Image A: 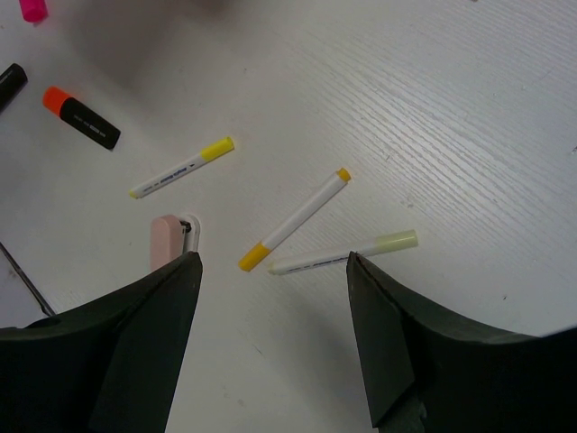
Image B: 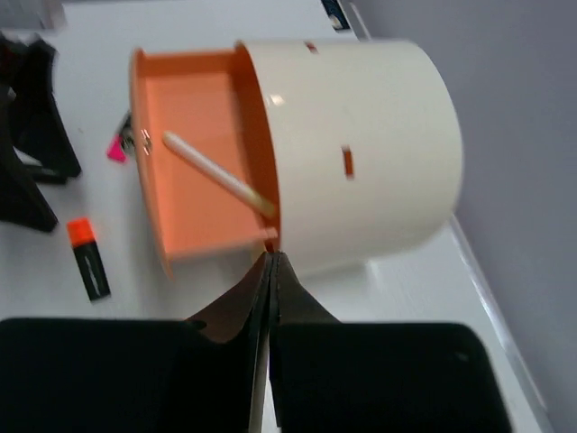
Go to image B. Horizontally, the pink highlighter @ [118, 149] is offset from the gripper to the left.
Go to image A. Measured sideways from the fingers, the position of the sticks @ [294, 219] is 1.1 centimeters to the right.
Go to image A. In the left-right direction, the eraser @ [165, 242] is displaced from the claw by 9.9 centimeters to the left.
